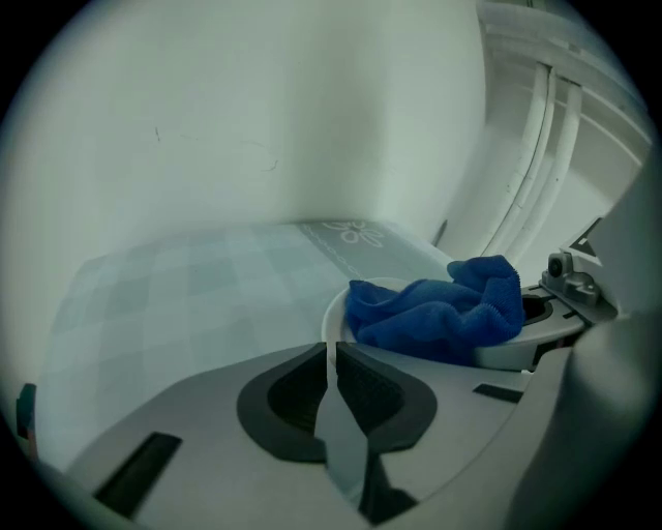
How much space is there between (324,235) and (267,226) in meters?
0.11

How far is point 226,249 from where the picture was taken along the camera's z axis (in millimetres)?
205

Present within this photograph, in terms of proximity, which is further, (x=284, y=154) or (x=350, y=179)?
(x=350, y=179)

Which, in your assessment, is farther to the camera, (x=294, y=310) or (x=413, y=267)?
(x=413, y=267)

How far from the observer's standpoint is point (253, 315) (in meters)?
0.14

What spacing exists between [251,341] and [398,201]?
22.50 inches

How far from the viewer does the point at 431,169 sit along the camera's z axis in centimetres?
49.4

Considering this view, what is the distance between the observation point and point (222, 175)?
20.3cm

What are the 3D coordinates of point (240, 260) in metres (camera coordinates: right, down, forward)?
(-0.124, -0.007, 0.197)

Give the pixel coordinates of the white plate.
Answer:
(334, 317)

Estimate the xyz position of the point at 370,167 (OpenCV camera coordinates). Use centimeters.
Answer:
(10.3, -25.1, 35.2)

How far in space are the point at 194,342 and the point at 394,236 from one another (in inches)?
18.01

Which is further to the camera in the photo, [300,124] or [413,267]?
[413,267]

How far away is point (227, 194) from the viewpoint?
22.5 cm

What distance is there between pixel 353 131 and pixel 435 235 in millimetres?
952

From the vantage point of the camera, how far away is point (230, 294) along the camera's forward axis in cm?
15.3

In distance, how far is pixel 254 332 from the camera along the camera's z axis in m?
0.13

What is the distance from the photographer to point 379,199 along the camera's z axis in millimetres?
442
